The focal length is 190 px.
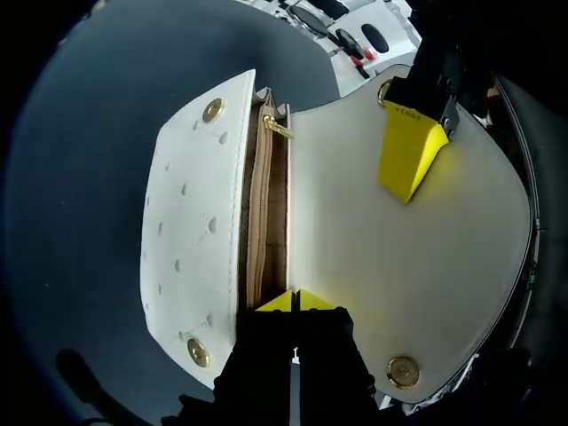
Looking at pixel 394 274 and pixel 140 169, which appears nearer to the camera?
pixel 394 274

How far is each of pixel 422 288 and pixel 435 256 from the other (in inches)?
0.63

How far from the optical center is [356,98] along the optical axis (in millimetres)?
94

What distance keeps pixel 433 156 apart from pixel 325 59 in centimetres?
56.2

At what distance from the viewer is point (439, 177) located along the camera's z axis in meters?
0.063

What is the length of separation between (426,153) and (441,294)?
61 mm

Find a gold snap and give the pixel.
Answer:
(212,110)

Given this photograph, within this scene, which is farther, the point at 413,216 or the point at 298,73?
the point at 298,73

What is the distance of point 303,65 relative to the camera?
13.03 inches

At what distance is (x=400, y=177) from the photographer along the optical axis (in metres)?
0.072

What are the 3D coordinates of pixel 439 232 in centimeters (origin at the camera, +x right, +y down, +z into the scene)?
(6.3, 0.5, 6.4)

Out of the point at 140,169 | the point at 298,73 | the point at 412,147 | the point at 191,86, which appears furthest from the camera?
the point at 298,73

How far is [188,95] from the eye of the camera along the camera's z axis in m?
0.179

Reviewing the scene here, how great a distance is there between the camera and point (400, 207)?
0.261 feet

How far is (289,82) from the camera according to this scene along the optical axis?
301mm

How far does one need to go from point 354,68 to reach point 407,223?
353.5cm

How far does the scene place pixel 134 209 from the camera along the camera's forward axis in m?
0.145

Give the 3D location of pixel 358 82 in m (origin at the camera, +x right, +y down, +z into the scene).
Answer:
(1.038, -2.204, 2.292)
